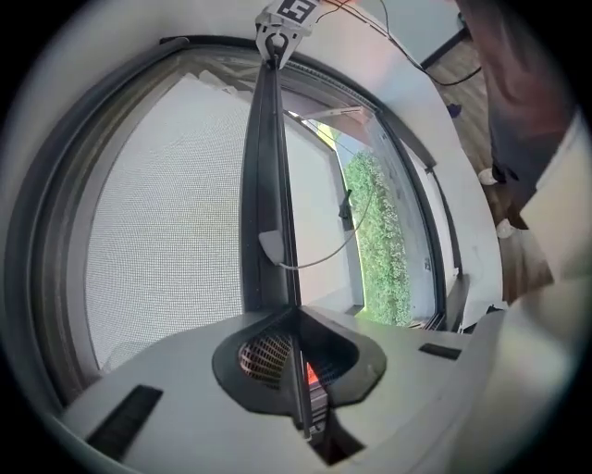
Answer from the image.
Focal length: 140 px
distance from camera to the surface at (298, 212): 42.9 centimeters.
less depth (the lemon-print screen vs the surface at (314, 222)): Not in this picture.
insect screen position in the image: (166, 231)
